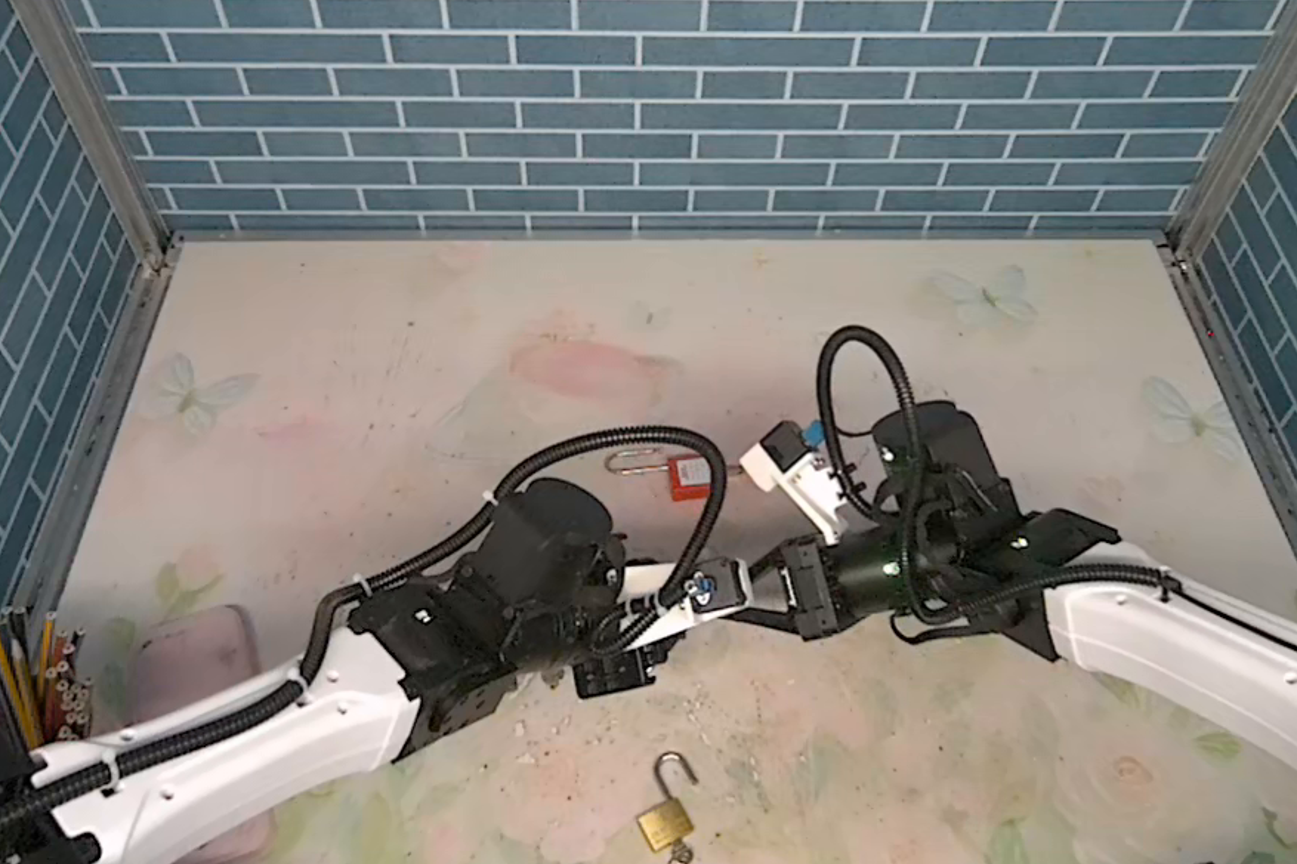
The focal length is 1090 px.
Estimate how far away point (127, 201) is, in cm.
120.1
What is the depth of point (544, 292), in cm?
120.4
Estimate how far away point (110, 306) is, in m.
1.197
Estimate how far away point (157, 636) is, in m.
0.904
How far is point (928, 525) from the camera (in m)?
0.674
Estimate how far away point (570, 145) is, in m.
1.174
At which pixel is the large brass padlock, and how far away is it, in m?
(666, 826), 0.839 m
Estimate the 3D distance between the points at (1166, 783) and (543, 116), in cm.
83.1
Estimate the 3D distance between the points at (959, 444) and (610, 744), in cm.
39.6
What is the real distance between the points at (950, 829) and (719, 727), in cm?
19.0
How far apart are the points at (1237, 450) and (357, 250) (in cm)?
94.3
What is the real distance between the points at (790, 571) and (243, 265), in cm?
76.2
